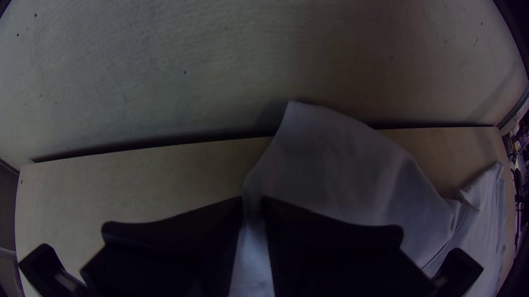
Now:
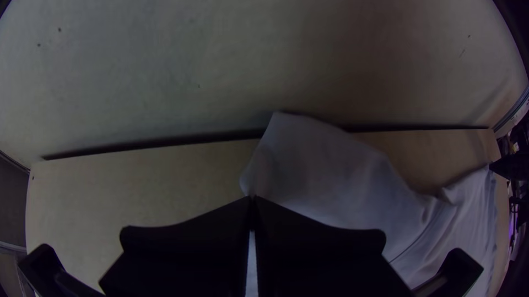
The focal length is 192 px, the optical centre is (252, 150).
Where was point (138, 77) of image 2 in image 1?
[119, 65]
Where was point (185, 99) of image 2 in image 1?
[173, 91]
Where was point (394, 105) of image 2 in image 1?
[406, 100]
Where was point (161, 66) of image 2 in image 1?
[144, 50]
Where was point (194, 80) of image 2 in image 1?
[183, 66]
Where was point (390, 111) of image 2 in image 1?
[402, 106]
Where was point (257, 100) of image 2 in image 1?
[257, 91]
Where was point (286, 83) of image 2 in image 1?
[292, 70]
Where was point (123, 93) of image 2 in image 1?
[103, 85]
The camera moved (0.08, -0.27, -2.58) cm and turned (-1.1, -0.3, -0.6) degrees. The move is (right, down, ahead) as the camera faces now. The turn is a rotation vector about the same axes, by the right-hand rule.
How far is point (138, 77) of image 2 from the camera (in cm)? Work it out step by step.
Same point in image 1: (119, 65)
Lens distortion: too large to triangulate
Depth ≈ 11.4 cm
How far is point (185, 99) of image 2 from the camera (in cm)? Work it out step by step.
Same point in image 1: (173, 91)
Lens distortion: too large to triangulate
Depth ≈ 14.5 cm
